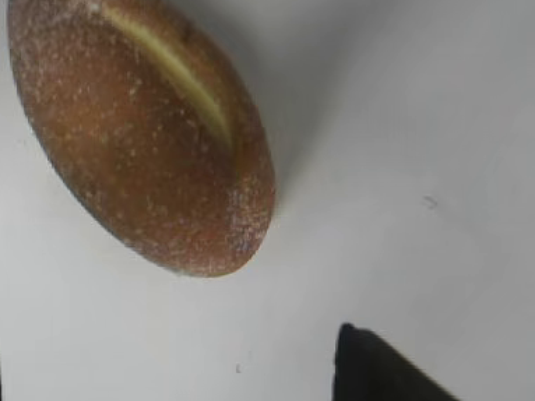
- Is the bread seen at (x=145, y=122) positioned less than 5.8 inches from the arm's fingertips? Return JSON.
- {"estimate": true}
